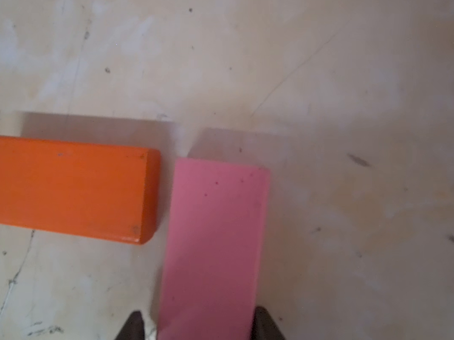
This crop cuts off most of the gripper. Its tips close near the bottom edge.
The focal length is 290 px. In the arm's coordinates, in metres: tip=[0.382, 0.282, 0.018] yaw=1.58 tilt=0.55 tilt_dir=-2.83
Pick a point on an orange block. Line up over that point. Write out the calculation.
Orange block: pixel (66, 188)
Where the gripper would land: (192, 332)
Offset right in the image ~ -0.042 m
Offset up in the image ~ 0.044 m
Image right, in the arm's axes = (cos(yaw), sin(yaw)) = (cos(1.58), sin(1.58)) = (-0.009, 1.000)
Image up, in the arm's axes = (-sin(yaw), cos(yaw)) = (-1.000, -0.009)
Move = offset right * image right + offset up * image up = -0.042 * (-0.009, 1.000) + 0.044 * (-1.000, -0.009) = (-0.044, -0.042) m
Target = tip + move = (0.382, 0.282) + (-0.044, -0.042) = (0.338, 0.240) m
Distance to move = sqrt((-0.044)**2 + (-0.042)**2) = 0.061 m
Lined up already (within 0.02 m)? 0.061 >= 0.02, so no
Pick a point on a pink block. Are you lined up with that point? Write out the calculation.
Pink block: pixel (210, 266)
Where the gripper would land: (192, 332)
Offset right in the image ~ 0.007 m
Offset up in the image ~ 0.022 m
Image right, in the arm's axes = (cos(yaw), sin(yaw)) = (cos(1.58), sin(1.58)) = (-0.009, 1.000)
Image up, in the arm's axes = (-sin(yaw), cos(yaw)) = (-1.000, -0.009)
Move = offset right * image right + offset up * image up = 0.007 * (-0.009, 1.000) + 0.022 * (-1.000, -0.009) = (-0.022, 0.007) m
Target = tip + move = (0.382, 0.282) + (-0.022, 0.007) = (0.360, 0.289) m
Distance to move = sqrt((-0.022)**2 + 0.007**2) = 0.023 m
Lined up (within 0.02 m)? 0.023 >= 0.02, so no
